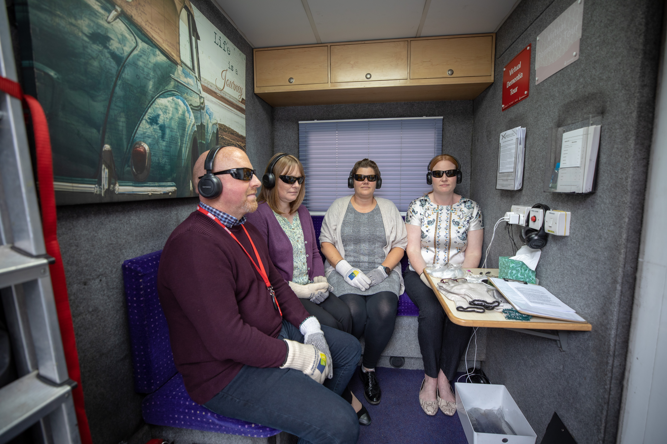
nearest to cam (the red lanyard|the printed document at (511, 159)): red lanyard
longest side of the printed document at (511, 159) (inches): 10.2
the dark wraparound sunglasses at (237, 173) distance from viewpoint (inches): 40.6
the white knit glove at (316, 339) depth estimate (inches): 44.3
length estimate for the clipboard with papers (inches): 12.8
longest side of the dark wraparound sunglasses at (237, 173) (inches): 6.6
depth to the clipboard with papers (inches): 43.0
